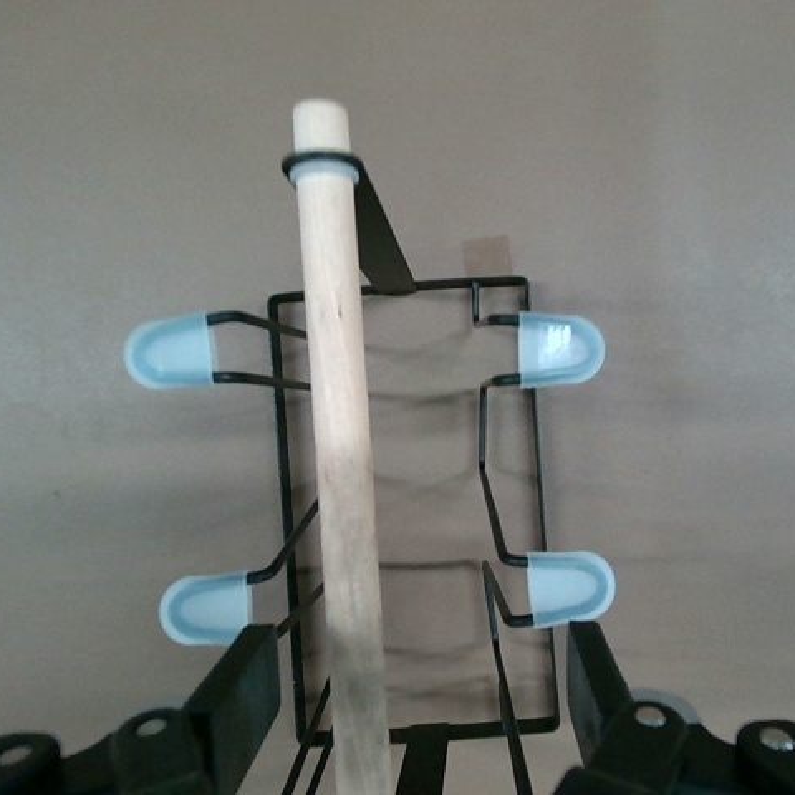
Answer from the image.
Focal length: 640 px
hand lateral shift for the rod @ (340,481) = 2 cm to the left
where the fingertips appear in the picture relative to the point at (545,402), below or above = below
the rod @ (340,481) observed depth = 15 cm
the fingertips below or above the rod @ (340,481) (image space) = below
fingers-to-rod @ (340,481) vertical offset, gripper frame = 5 cm up
